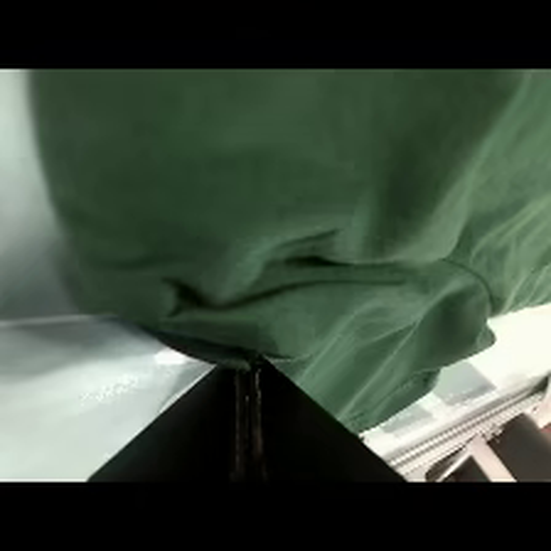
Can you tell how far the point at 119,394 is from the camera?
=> Roughly 163 millimeters from the viewpoint.
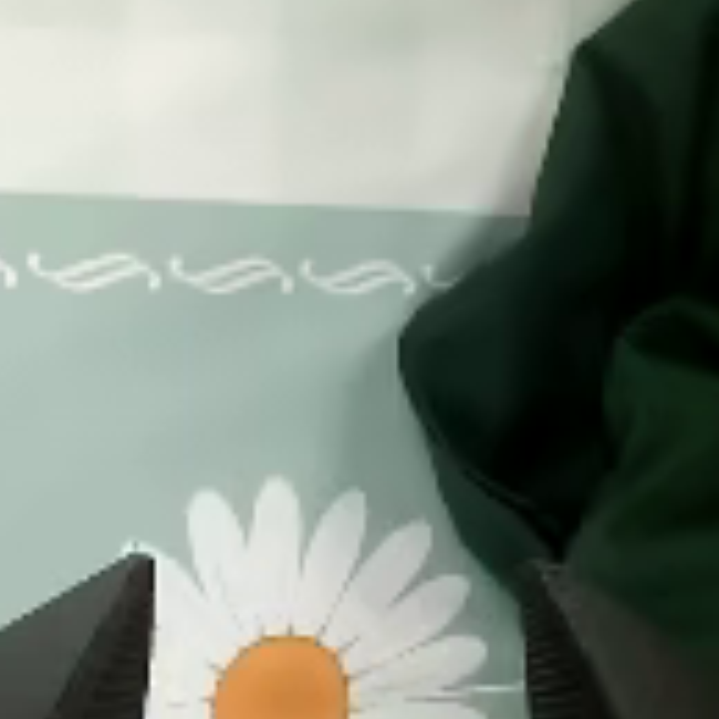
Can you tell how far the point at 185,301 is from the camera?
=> Roughly 334 millimeters from the viewpoint.
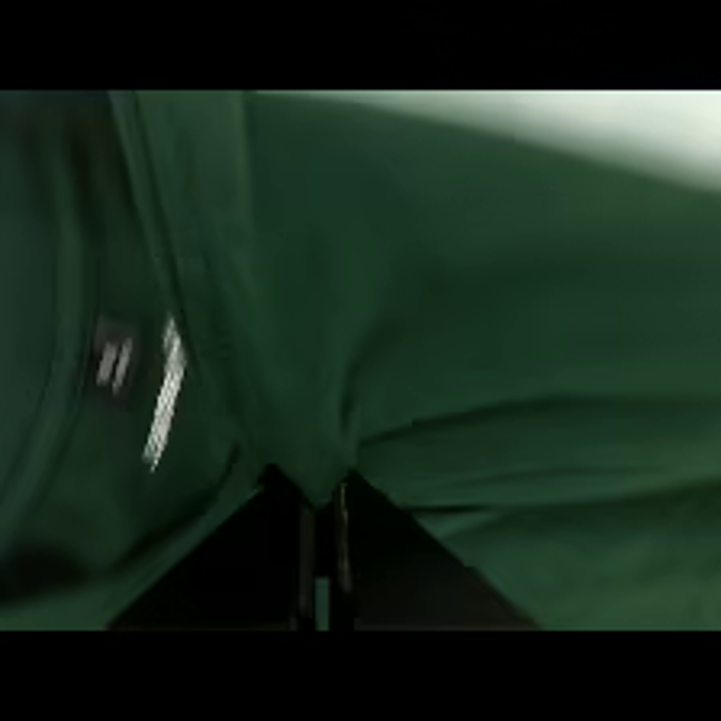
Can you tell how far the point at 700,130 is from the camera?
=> Roughly 271 millimeters from the viewpoint.
